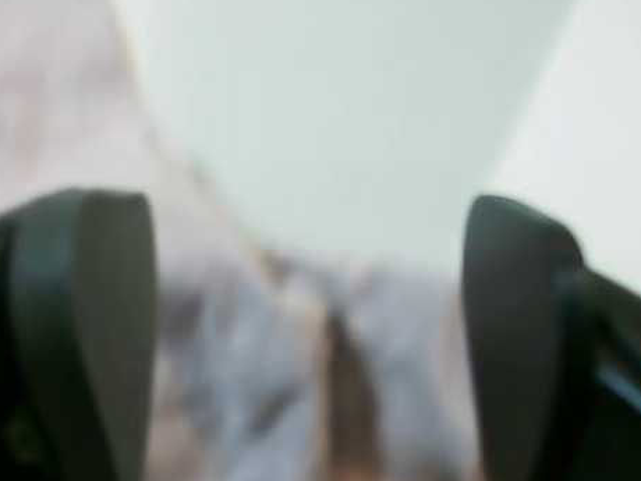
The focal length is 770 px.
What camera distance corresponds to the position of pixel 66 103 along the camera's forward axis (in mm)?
205

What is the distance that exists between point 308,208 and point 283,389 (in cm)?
5.0

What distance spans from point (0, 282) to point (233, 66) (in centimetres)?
14.4

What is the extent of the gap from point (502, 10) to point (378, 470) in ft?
0.45

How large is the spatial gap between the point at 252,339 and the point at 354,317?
0.090 feet

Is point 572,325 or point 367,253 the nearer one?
point 572,325

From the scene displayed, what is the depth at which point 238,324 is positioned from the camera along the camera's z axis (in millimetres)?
187

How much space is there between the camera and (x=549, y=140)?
8.60 inches

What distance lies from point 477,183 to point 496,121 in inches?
0.77

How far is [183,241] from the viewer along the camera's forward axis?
0.640ft

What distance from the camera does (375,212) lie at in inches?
8.10

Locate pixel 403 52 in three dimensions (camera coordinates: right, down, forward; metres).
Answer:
(0.023, -0.052, 0.222)

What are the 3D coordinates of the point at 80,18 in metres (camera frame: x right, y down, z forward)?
(-0.066, -0.060, 0.212)

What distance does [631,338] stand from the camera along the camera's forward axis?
8.0 cm

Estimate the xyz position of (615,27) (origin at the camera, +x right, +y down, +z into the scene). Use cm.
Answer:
(8.6, -6.2, 23.1)

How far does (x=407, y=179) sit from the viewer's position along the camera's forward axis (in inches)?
8.27

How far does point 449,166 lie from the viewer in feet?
0.70

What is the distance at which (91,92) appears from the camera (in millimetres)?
207

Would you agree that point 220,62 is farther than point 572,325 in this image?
Yes
